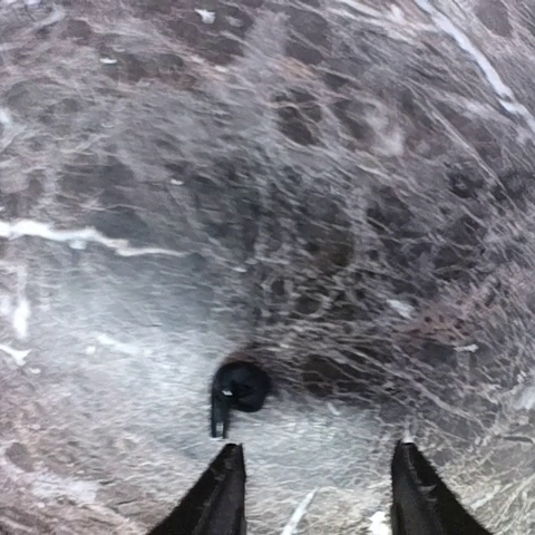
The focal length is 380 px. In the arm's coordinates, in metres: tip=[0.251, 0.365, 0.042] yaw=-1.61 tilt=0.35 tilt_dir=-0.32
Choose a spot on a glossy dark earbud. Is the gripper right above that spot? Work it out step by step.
Glossy dark earbud: pixel (240, 385)
Spot straight below the gripper: (310, 415)
Offset right in the image ≈ -0.022 m
Offset up in the image ≈ 0.012 m
Image right, in the arm's axes = (cos(yaw), sin(yaw)) = (cos(-1.61), sin(-1.61)) = (-0.039, -0.999)
Image up, in the arm's axes = (-sin(yaw), cos(yaw)) = (0.999, -0.039)
Move = offset right × image right + offset up × image up = -0.022 × (-0.039, -0.999) + 0.012 × (0.999, -0.039) = (0.013, 0.022) m
Goal = tip + move = (0.251, 0.365) + (0.013, 0.022) = (0.264, 0.387) m
Length of the move = √(0.013² + 0.022²) = 0.026 m
Lined up (within 0.02 m)? 0.026 ≥ 0.02, so no
